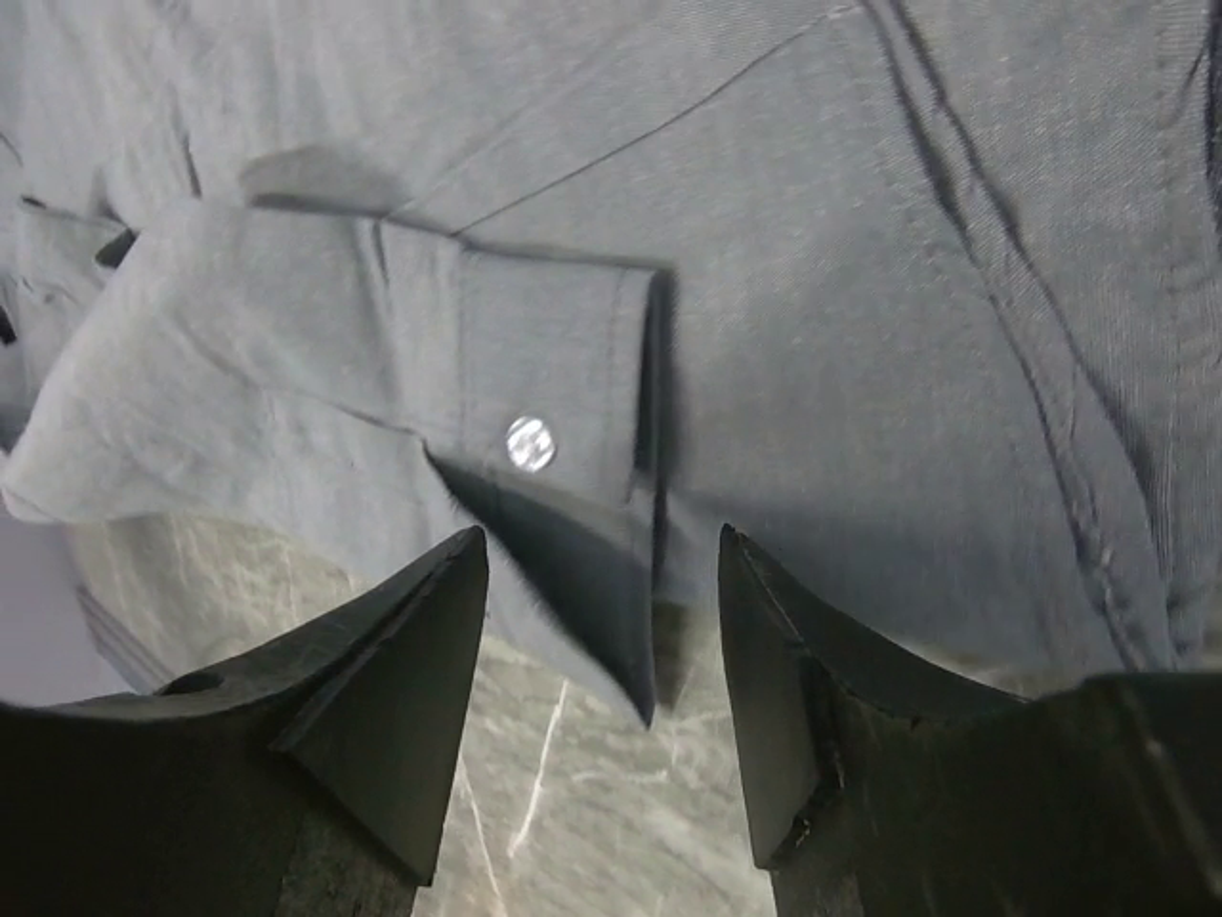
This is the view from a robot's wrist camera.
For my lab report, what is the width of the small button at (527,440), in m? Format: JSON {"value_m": 0.013}
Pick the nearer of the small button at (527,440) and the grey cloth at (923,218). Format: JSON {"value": "grey cloth"}
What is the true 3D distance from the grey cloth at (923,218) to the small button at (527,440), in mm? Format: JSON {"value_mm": 105}
